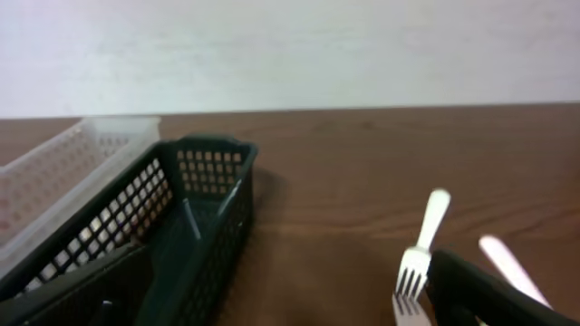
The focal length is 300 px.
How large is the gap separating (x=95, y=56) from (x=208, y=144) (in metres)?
0.413

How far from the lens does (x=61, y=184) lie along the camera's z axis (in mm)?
361

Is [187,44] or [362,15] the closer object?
[362,15]

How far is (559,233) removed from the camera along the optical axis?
30.4 centimetres

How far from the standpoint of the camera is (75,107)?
2.113 ft

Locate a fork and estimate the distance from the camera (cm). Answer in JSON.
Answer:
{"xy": [421, 244], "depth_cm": 30.4}

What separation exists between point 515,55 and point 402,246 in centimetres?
45.9

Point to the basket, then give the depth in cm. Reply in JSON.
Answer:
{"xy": [182, 236], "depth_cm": 33.5}

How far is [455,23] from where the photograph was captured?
49.9 centimetres

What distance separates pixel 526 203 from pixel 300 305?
0.294m

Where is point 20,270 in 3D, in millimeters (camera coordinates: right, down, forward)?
(-189, 77, 207)

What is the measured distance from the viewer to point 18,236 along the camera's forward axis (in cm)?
21.9

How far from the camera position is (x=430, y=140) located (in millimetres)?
478

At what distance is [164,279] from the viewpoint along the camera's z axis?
11.35 inches

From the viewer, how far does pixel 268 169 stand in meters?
0.441

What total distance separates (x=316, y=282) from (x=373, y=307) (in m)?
0.054

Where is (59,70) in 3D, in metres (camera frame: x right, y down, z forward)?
(-0.466, -0.187, 0.595)

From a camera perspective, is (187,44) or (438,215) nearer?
(438,215)

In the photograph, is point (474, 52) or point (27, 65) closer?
point (474, 52)
